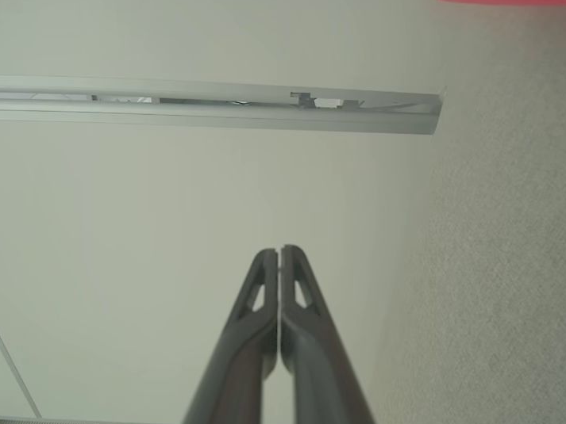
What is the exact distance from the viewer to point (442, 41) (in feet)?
1.99

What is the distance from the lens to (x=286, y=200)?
29.31 inches

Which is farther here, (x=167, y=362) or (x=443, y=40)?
(x=167, y=362)

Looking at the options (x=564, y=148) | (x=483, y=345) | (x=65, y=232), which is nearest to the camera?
(x=564, y=148)

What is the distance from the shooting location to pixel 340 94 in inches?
25.52

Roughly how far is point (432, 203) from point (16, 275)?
0.86 meters

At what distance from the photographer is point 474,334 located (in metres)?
0.28

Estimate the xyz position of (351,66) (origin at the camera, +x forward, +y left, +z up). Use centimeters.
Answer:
(62.7, -11.1, 23.8)

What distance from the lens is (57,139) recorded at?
26.31 inches

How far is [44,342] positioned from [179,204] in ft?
1.76

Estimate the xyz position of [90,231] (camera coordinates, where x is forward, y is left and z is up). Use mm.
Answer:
(767, 380, -38)

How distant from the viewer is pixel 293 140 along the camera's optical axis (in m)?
0.68

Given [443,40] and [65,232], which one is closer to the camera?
[443,40]

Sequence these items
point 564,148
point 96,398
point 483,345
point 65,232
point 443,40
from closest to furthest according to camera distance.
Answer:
point 564,148, point 483,345, point 443,40, point 65,232, point 96,398

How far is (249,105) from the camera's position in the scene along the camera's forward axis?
64.9cm

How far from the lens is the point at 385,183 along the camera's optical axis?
739mm

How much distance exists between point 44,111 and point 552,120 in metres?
0.71

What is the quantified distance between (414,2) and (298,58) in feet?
0.63

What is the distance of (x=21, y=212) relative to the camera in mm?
744

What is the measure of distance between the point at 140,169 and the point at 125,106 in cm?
11.7

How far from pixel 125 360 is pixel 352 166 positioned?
0.73 meters

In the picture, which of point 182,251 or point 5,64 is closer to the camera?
point 5,64

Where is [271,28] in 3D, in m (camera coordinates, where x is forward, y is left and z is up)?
(0.593, 0.019, 0.286)
